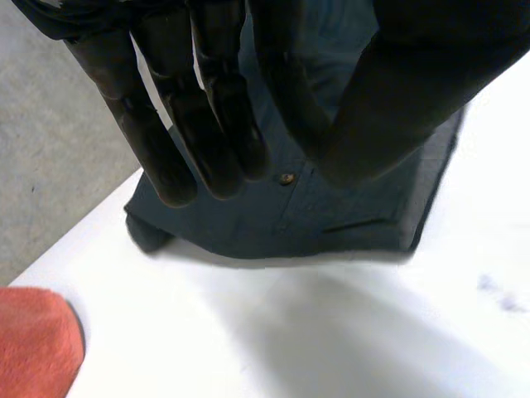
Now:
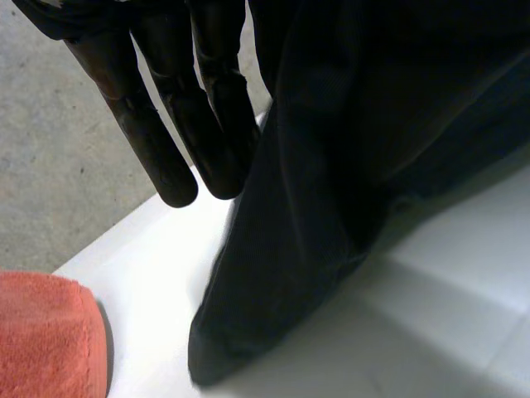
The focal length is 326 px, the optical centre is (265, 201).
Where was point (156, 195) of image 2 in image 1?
[103, 202]
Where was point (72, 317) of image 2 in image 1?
[52, 316]
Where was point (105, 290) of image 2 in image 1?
[71, 292]
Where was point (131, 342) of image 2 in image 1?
[94, 327]
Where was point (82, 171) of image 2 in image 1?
[33, 189]
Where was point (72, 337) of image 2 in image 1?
[55, 328]
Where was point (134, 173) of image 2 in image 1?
[80, 186]
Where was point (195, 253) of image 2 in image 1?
[133, 263]
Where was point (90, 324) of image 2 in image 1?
[65, 320]
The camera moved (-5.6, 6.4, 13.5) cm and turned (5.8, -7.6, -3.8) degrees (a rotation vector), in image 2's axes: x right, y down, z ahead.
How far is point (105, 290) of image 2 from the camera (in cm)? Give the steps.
Match in image 1: (71, 292)
Lens distortion: small
Corrected for the turn = (71, 292) rotated by (-5.8, 7.6, 3.8) degrees = (114, 310)
Parallax in y = 310 − 290 = 20 px
Pixels from centre = 310 − 201 = 109 px
Depth = (focal length × move down − pixels from centre × move ahead) ÷ parallax = (326 × 6.4 − 109 × 13.5) ÷ 20 = (2086.4 − 1471.5) ÷ 20 = 614.9 ÷ 20 = 30.7 cm
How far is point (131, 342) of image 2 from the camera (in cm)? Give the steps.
Match in image 1: (94, 327)
Lens distortion: small
Corrected for the turn = (94, 327) rotated by (-5.8, 7.6, 3.8) degrees = (131, 347)
Parallax in y = 347 − 342 = 5 px, too small to triangulate
Estimated depth ≈ 20.7 cm
